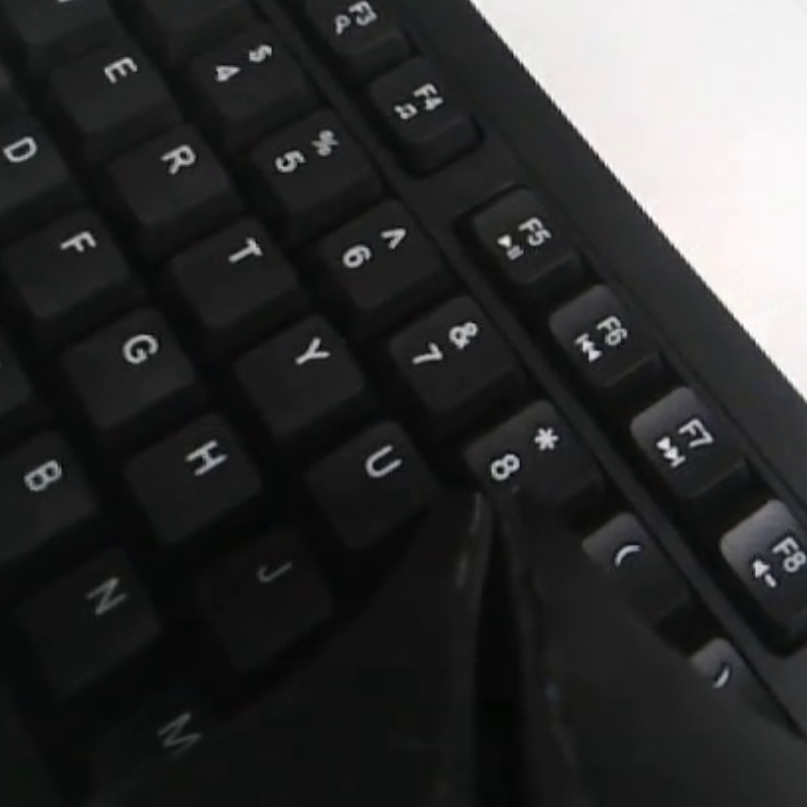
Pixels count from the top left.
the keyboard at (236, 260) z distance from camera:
5in.
